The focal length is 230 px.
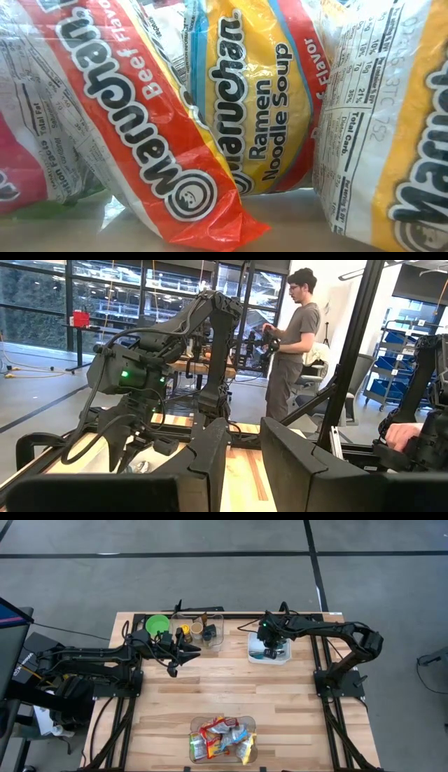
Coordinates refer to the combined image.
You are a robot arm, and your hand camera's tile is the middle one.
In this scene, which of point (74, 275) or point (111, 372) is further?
point (74, 275)

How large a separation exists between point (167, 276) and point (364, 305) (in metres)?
4.168

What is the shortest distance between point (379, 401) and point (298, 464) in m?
5.055

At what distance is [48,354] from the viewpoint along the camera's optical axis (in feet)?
14.214

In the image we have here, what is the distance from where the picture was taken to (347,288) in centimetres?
426.2

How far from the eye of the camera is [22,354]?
14.035 feet

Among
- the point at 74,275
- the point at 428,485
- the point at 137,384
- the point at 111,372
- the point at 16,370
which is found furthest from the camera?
the point at 74,275

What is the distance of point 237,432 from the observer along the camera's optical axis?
2.478 feet

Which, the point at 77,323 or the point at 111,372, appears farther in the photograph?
the point at 77,323

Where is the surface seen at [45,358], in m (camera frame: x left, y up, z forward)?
(3.419, 0.570, 4.270)

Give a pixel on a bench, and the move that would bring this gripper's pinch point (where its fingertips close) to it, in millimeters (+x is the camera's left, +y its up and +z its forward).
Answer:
[243,473], offset (-37, -200, 474)

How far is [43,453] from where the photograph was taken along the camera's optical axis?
0.514 m

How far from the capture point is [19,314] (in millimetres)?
4178

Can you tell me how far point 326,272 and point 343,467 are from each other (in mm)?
5071

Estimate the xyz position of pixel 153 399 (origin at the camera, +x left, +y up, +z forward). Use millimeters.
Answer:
(132, -21, 412)

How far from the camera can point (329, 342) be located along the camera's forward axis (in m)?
4.507

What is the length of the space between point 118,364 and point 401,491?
36.8 centimetres

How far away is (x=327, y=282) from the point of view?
4266mm
